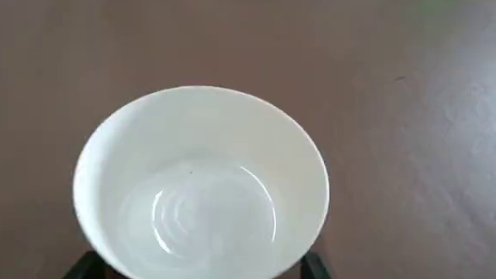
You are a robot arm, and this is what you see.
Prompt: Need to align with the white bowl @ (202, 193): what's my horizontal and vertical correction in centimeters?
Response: Left 0.4 cm and up 2.0 cm.

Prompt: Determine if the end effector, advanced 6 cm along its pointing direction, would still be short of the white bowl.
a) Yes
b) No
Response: b)

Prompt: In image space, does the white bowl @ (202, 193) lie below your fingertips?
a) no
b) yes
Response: a)

